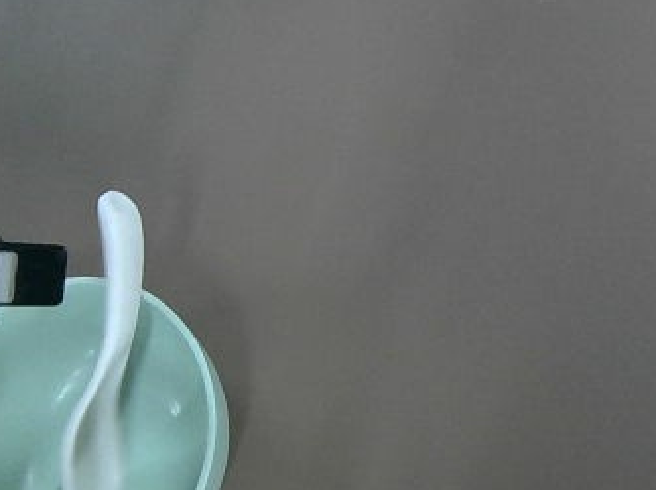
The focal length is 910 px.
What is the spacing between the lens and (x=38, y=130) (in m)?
0.501

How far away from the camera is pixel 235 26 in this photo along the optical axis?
485mm

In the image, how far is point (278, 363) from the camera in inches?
16.40

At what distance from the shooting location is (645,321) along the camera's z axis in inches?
14.62

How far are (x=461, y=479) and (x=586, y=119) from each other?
0.171 meters

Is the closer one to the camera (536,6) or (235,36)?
(536,6)

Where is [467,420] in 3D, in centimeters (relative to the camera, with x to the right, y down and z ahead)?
(5.9, 7.4, 38.2)

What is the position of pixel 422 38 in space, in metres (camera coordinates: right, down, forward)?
(0.047, -0.102, 0.448)

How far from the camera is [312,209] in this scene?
1.432ft

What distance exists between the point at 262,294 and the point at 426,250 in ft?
0.260

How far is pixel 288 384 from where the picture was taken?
412 mm

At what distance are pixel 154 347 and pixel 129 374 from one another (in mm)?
26

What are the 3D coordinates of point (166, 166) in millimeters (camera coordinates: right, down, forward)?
(-80, -40, 470)

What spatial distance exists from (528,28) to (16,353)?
277mm

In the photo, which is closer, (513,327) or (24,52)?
(513,327)

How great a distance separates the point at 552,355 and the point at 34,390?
0.754 feet

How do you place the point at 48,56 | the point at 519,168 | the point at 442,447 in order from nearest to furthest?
the point at 442,447
the point at 519,168
the point at 48,56

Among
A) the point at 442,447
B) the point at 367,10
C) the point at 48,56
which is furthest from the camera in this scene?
the point at 48,56

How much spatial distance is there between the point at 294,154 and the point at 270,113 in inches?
1.08

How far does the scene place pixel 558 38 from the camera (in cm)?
42.6

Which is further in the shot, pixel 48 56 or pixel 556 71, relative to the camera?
pixel 48 56

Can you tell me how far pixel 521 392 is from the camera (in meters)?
0.378

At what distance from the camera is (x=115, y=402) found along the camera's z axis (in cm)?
42.6
